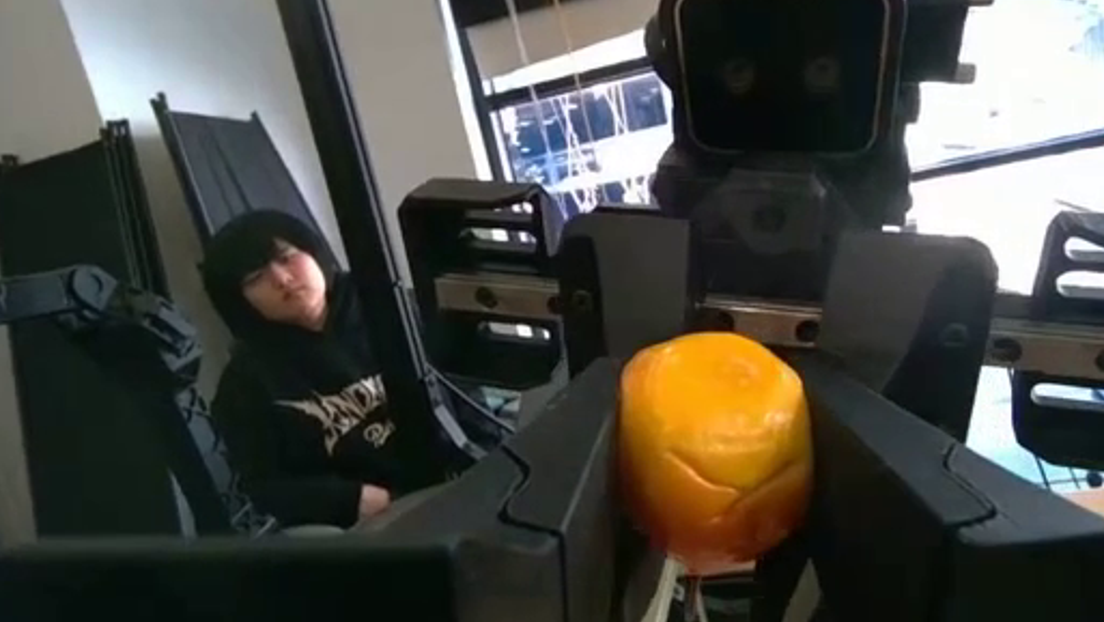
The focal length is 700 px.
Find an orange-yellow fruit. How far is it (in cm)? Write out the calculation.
Location: (715, 468)
Endpoints: (714, 334), (714, 567)
Size in pixels = 567 - 334 = 233 px
True size ~ 2.9 cm
Distance from the camera = focal length * true size / size in pixels = 700 * 2.9 / 233 = 8.7 cm
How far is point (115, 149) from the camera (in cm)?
226.8
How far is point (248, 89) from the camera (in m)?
3.053
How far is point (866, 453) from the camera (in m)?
0.073
